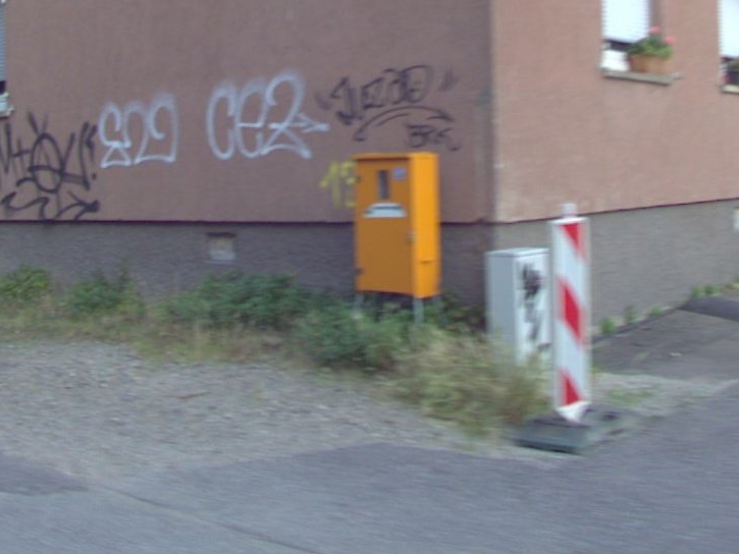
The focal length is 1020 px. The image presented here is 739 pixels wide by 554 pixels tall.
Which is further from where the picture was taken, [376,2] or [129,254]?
[129,254]

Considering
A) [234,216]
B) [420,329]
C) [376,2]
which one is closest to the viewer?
[420,329]

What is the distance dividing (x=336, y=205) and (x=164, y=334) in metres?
1.85

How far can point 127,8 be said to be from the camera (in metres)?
9.13

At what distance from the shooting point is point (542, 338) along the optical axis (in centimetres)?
680

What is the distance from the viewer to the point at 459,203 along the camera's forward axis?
720 centimetres

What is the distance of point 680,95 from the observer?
951 centimetres

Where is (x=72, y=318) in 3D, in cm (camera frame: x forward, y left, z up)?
(941, 278, -38)

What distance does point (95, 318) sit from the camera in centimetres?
937

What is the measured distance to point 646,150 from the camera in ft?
29.3

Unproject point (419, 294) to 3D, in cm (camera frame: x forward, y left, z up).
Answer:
(694, -32, -12)

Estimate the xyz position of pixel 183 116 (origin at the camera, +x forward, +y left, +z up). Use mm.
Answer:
(8798, 1638, 1367)

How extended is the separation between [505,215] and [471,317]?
755mm

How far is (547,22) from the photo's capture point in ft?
24.3

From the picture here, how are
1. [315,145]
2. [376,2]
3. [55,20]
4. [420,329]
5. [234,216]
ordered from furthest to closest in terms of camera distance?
1. [55,20]
2. [234,216]
3. [315,145]
4. [376,2]
5. [420,329]

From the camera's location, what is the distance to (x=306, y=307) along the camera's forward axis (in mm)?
8091

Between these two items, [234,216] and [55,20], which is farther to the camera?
[55,20]

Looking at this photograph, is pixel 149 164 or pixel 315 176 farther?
pixel 149 164

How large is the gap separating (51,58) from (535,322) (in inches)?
228

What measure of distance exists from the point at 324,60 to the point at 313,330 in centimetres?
202

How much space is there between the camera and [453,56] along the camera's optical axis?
7.13 metres

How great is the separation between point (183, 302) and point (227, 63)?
2054 millimetres

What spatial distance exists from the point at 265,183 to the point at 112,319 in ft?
6.56
